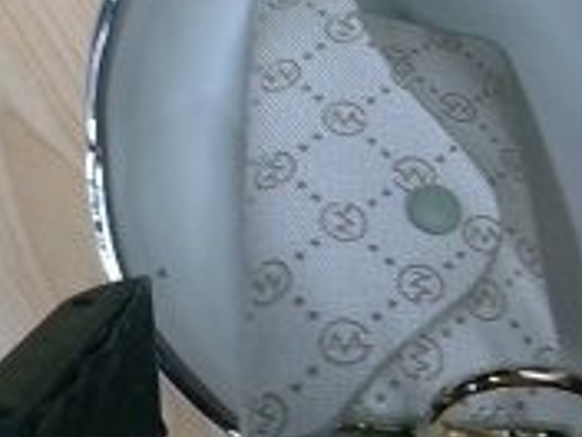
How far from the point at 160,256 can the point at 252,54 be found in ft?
0.165

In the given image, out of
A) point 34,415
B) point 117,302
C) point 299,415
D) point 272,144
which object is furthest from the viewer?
point 272,144

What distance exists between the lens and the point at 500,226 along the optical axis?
141mm

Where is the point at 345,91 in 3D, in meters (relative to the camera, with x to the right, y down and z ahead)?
(0.011, -0.026, 0.149)

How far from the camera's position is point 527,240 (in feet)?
0.470

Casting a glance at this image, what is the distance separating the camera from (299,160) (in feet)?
0.458

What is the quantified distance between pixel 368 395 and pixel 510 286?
36 millimetres

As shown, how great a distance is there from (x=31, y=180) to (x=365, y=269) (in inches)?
4.60

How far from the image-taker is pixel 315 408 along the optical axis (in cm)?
11.3

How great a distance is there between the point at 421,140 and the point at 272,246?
3.8 cm

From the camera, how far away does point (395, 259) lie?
0.129 meters

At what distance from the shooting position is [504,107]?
0.545 feet

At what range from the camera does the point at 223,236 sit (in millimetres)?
155

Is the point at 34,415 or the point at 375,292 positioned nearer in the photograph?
the point at 34,415

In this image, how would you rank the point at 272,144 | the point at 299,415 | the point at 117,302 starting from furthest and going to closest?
the point at 272,144 > the point at 299,415 > the point at 117,302

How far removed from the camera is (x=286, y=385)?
0.116 meters

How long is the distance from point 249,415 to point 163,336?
1.07 inches

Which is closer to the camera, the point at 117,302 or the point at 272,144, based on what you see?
the point at 117,302

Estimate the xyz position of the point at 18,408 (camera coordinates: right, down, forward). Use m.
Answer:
(-0.025, 0.018, 0.067)

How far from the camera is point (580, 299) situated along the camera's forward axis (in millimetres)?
141

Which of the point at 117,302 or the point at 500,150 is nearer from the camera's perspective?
the point at 117,302

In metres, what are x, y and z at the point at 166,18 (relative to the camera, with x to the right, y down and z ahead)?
(-0.023, -0.038, 0.144)
